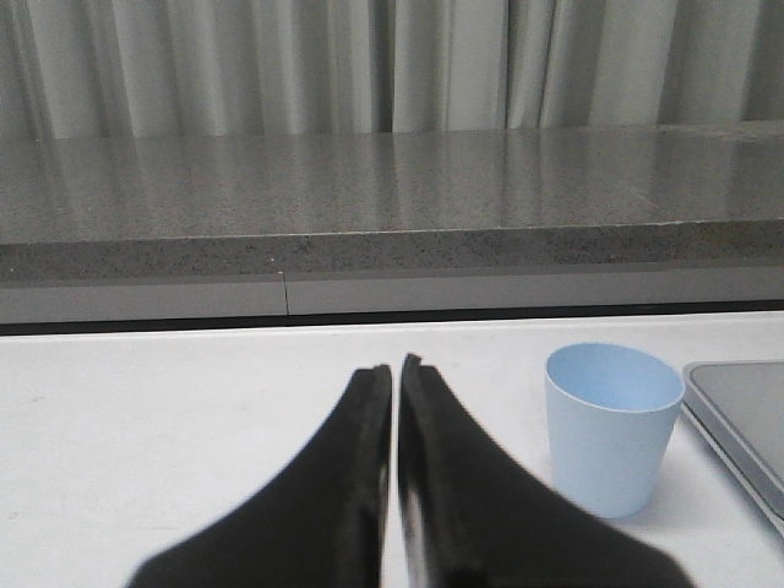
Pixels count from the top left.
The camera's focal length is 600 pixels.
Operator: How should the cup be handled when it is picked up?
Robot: It should be grasped gently by its sides and kept upright while it is lifted.
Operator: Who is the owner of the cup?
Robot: The photo cannot show this.
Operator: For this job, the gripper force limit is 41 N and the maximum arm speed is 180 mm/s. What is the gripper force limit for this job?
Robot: The gripper force limit for this job is 41 N.
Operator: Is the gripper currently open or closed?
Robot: The gripper appears to be closed, or very nearly so, as its two fingertips are almost touching.
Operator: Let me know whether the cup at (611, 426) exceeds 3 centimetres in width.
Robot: yes
